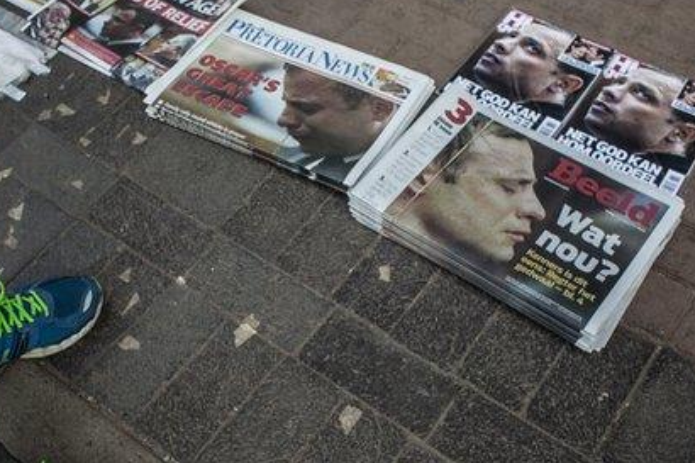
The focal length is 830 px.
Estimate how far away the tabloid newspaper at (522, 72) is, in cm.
188.9
